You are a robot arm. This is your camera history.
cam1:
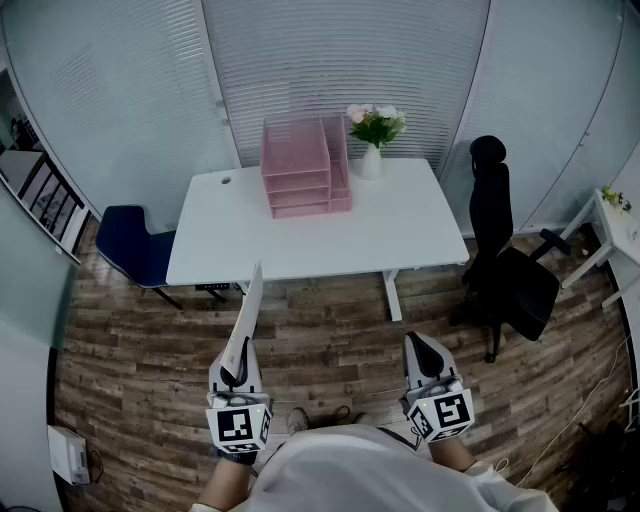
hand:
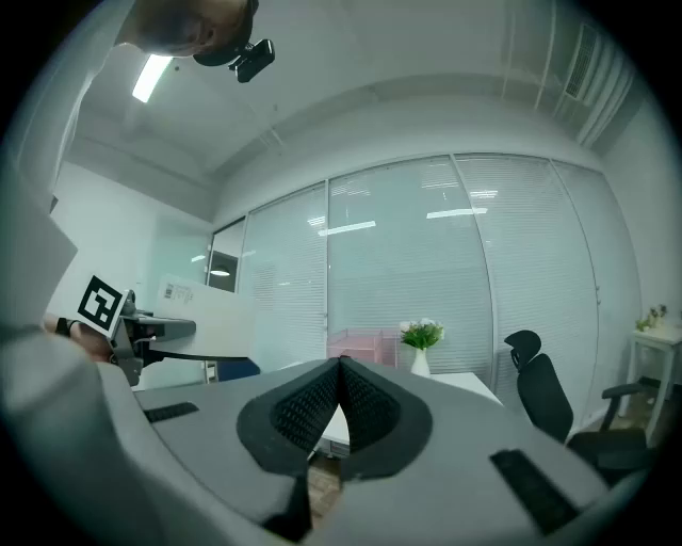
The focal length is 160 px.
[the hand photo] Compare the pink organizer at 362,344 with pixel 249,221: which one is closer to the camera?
pink organizer at 362,344
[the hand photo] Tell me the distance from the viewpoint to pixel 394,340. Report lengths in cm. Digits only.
92
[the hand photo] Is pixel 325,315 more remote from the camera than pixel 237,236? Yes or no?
No
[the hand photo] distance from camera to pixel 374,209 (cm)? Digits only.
118
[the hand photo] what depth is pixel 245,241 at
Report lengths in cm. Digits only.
173
